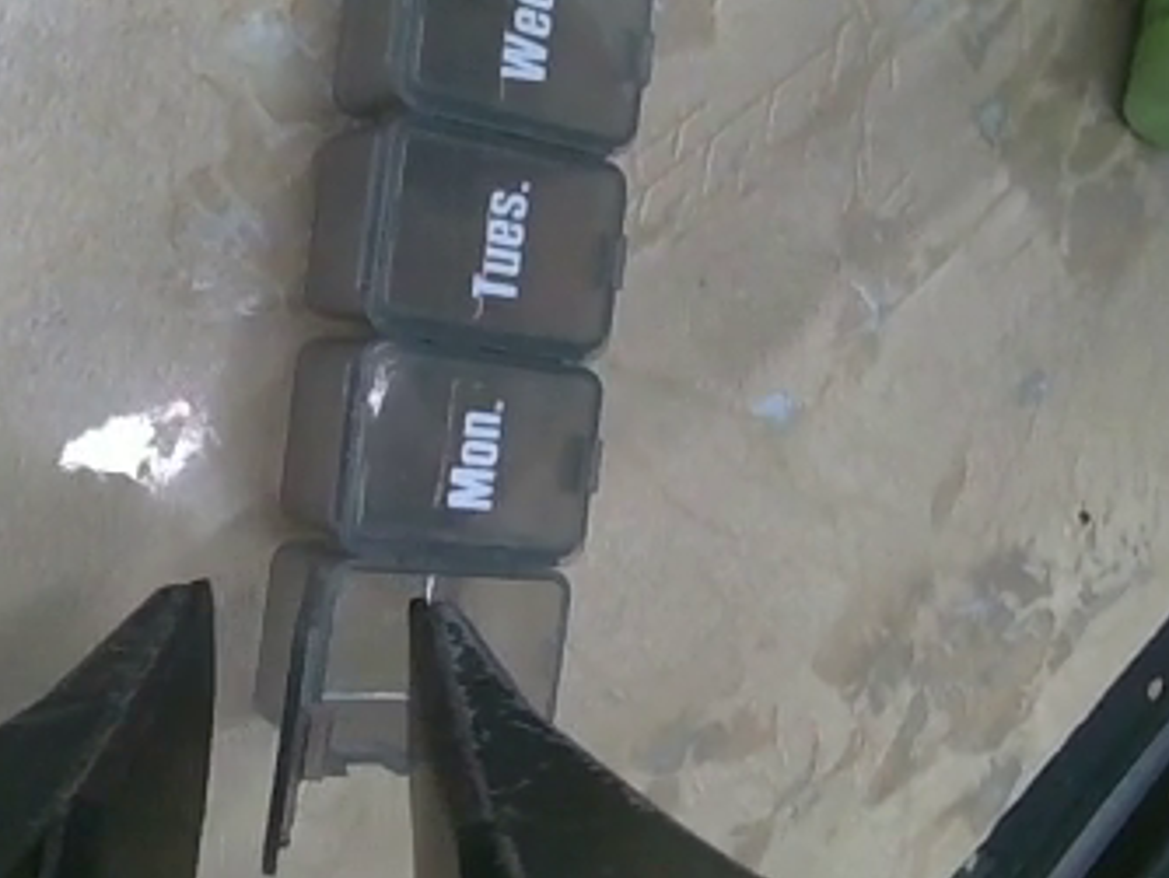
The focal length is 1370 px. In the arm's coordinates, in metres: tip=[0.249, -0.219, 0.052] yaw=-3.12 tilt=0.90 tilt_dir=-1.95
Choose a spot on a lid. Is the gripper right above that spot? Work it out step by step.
Lid: at (285, 725)
Spot straight below the gripper: (181, 568)
Offset right in the image ≈ 0.011 m
Offset up in the image ≈ -0.020 m
Image right, in the arm's axes = (cos(yaw), sin(yaw)) = (cos(-3.12), sin(-3.12)) = (-1.000, -0.022)
Image up, in the arm's axes = (-sin(yaw), cos(yaw)) = (0.022, -1.000)
Move = offset right · image right + offset up · image up = 0.011 · (-1.000, -0.022) + (-0.020) · (0.022, -1.000) = (-0.011, 0.020) m
Goal = tip + move = (0.249, -0.219) + (-0.011, 0.020) = (0.238, -0.199) m
Distance to move = √((-0.011)² + 0.020²) = 0.023 m
Lined up (within 0.02 m)? 0.023 ≥ 0.02, so no
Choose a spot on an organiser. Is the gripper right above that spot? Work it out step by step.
Organiser: at (481, 229)
Spot straight below the gripper: (181, 568)
Offset right in the image ≈ 0.032 m
Offset up in the image ≈ 0.045 m
Image right, in the arm's axes = (cos(yaw), sin(yaw)) = (cos(-3.12), sin(-3.12)) = (-1.000, -0.022)
Image up, in the arm's axes = (-sin(yaw), cos(yaw)) = (0.022, -1.000)
Move = offset right · image right + offset up · image up = 0.032 · (-1.000, -0.022) + 0.045 · (0.022, -1.000) = (-0.031, -0.046) m
Goal = tip + move = (0.249, -0.219) + (-0.031, -0.046) = (0.218, -0.265) m
Distance to move = √((-0.031)² + (-0.046)²) = 0.055 m
Lined up (within 0.02 m)? 0.055 ≥ 0.02, so no
